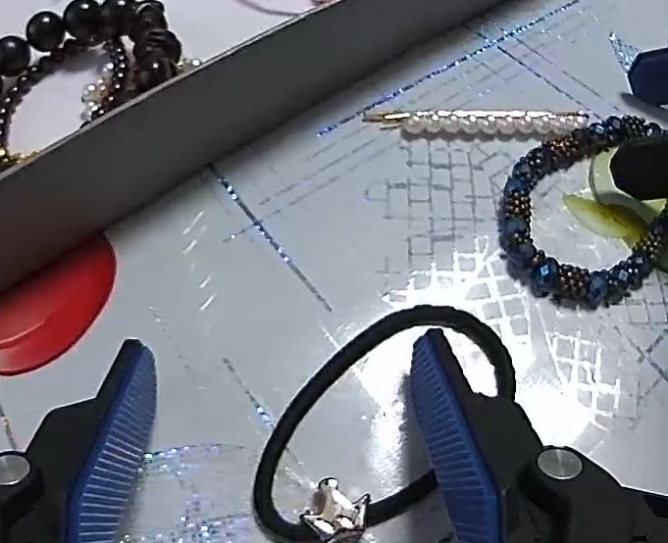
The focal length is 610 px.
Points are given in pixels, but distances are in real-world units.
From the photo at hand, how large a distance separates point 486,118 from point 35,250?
0.13 m

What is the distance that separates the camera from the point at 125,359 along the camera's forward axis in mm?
112

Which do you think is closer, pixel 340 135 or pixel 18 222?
pixel 18 222

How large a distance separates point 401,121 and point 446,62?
0.113 ft

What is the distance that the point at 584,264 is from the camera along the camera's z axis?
146 millimetres

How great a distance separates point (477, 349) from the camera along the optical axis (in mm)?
134

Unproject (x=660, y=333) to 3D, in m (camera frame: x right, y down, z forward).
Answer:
(0.081, 0.017, 0.134)

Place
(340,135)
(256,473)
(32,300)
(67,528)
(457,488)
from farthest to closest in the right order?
1. (340,135)
2. (32,300)
3. (256,473)
4. (457,488)
5. (67,528)

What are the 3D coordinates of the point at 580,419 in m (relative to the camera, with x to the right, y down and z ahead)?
(0.055, 0.034, 0.125)

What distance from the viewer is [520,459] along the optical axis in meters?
0.09

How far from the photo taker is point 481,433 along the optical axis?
0.09 meters

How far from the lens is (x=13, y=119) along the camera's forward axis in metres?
0.18

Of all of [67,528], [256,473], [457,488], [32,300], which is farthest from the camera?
[32,300]

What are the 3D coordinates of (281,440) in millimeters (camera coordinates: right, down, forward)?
(-11, 36, 124)

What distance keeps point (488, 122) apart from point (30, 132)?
142 mm

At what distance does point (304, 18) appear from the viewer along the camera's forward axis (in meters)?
0.14

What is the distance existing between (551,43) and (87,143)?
160 mm

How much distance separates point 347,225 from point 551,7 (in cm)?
13.2

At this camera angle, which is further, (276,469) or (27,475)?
(276,469)

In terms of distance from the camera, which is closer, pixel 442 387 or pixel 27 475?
pixel 27 475

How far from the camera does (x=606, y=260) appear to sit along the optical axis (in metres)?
0.15

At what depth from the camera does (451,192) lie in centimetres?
16.0

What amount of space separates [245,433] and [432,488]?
0.04 meters
